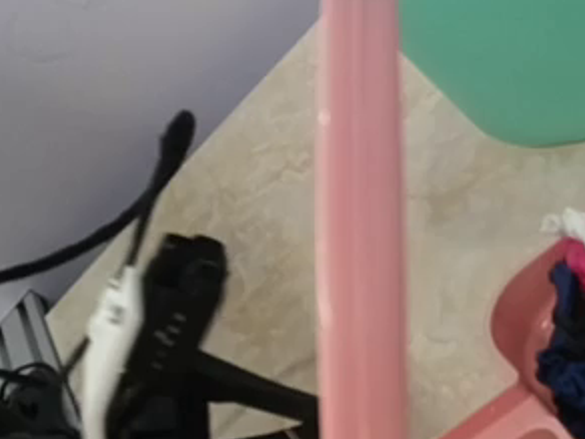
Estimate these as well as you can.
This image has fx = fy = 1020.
Say the depth of the surface at x=7, y=139. (in millimetres) A rough figure will do. 808 mm.
Distance of the surface at x=169, y=275 from the lens, in millimetres? A rough figure will do. 341 mm.
If you measured from the camera, would the surface at x=389, y=379 or the surface at x=531, y=53 be closer? The surface at x=389, y=379.
How far apart are the surface at x=7, y=139 and the surface at x=257, y=341 in real space, point to point, in millimetres? A rough figure will do. 321 mm.
What's nearer the camera in this picture, the surface at x=115, y=437 or the surface at x=257, y=341? The surface at x=115, y=437.
Estimate the distance between the camera and the surface at x=219, y=417. (in millimetres) A rough figure will do. 583 mm.
Measure how far the surface at x=531, y=53 and the surface at x=219, y=417 are from each other. (in millimetres) A rough figure will do. 273 mm.
